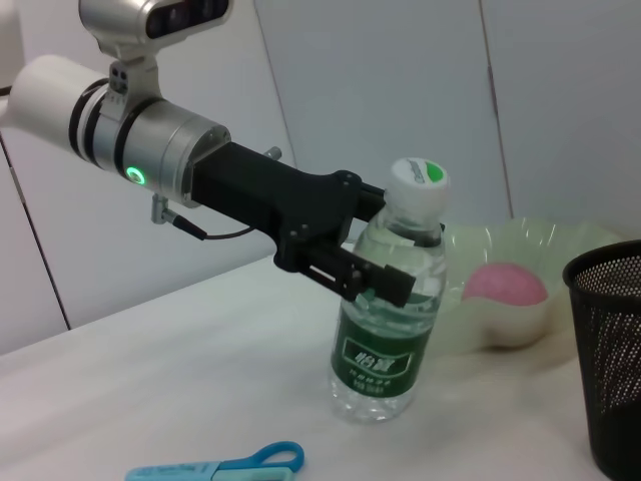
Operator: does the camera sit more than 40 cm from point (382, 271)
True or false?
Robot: False.
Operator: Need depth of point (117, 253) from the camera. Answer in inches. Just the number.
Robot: 32.8
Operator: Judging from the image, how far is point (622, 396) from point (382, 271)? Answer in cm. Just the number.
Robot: 12.7
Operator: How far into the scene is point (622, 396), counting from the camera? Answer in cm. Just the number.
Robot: 28.5
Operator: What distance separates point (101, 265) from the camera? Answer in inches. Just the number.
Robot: 32.5
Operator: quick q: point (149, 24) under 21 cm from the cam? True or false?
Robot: False.
